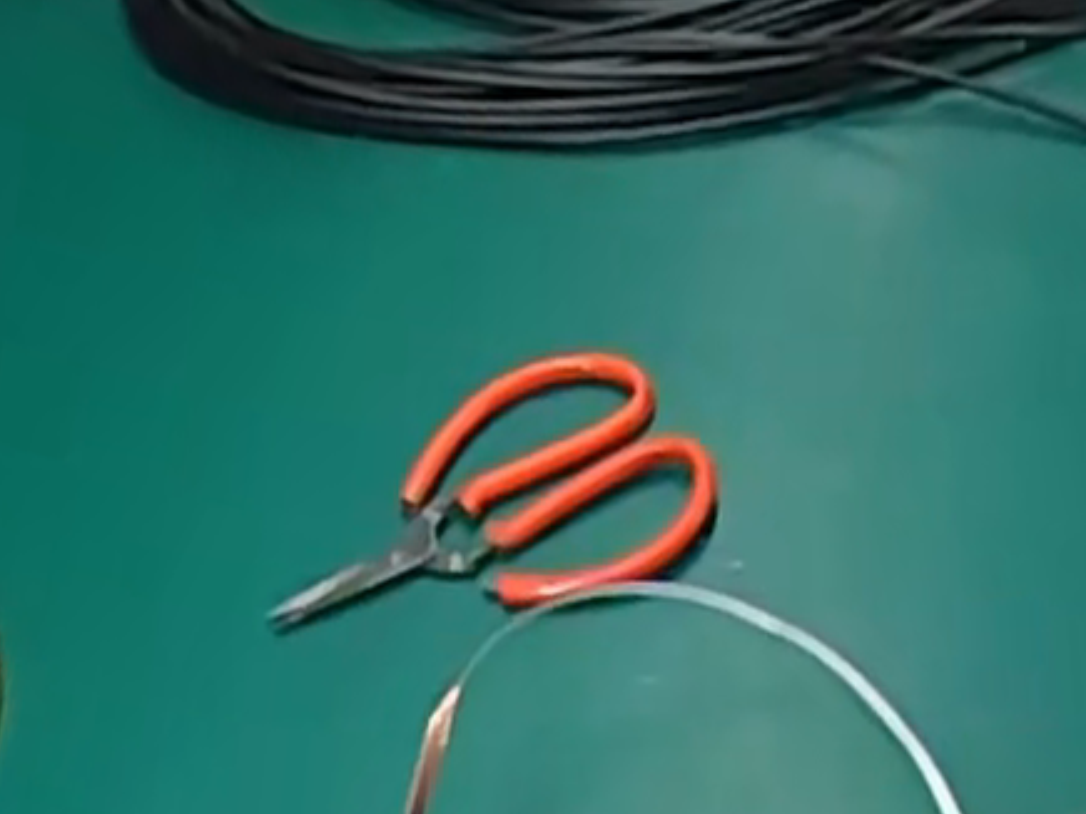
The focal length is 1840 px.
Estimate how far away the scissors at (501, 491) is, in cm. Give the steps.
Opposite edges: (268, 613), (714, 520)
Real size across the line of sight ≈ 11.8 cm
Apparent size = √((714 - 268)² + (613 - 520)²) = 456 px
Depth = focal length × real size / apparent size = 1840 × 11.8 / 456 = 47.6 cm
